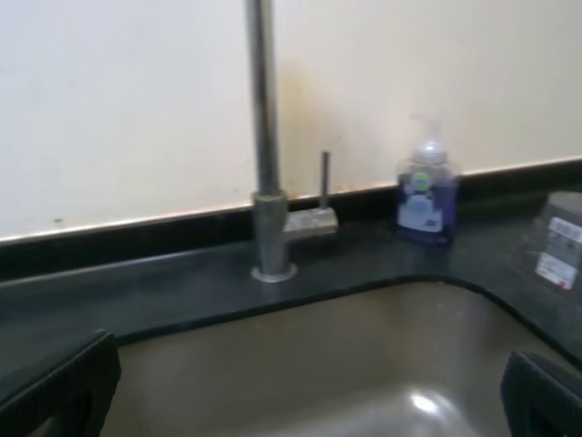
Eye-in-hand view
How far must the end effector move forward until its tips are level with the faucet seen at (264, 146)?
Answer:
approximately 12.2 in
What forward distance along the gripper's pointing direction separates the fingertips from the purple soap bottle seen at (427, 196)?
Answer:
approximately 15.4 in
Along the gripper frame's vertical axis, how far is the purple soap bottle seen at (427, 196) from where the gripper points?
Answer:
down: 5.2 in
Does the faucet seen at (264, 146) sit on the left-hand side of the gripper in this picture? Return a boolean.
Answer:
true
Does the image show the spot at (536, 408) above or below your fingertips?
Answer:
below
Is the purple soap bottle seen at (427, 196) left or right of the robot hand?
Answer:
right
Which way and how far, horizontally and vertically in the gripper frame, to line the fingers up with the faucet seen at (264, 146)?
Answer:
left: 2.0 in; down: 1.7 in
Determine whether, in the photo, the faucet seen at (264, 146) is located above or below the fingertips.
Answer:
above
